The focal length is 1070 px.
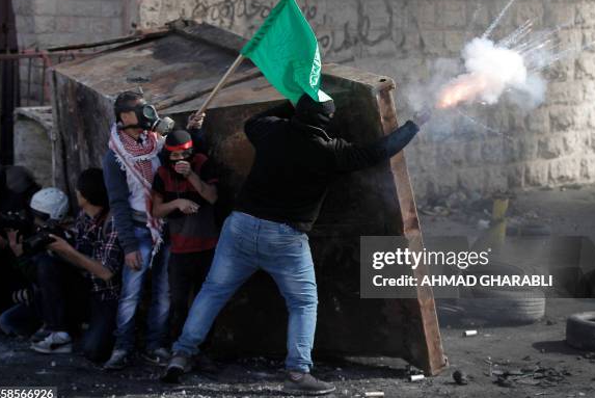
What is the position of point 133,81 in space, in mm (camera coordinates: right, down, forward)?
(-1156, -827, 7578)

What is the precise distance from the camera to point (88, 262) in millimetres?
6703

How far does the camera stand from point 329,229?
21.5 feet

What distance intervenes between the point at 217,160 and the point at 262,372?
1342 millimetres

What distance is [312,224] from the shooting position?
618 centimetres

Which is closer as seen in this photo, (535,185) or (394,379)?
(394,379)

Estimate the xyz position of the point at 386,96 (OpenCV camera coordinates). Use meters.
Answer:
(0.52, -0.60, 6.25)

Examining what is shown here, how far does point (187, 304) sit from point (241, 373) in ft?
1.79

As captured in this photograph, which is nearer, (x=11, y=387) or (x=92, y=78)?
(x=11, y=387)

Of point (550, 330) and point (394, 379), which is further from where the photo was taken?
point (550, 330)

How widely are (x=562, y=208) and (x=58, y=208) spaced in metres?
7.55

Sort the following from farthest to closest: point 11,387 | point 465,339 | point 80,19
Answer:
point 80,19 > point 465,339 > point 11,387

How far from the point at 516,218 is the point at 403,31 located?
250 cm

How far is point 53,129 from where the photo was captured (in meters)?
8.34

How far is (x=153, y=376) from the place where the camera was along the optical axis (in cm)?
651

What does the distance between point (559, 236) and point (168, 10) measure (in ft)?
15.0

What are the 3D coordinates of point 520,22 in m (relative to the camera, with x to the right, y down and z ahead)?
(2.71, -2.14, 13.03)

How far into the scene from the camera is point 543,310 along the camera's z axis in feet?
26.3

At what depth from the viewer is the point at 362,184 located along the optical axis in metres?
6.40

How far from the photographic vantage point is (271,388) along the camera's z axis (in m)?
6.34

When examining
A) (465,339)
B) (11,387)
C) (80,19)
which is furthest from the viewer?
(80,19)

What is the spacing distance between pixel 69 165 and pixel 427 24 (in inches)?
216

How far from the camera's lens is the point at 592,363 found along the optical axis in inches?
273
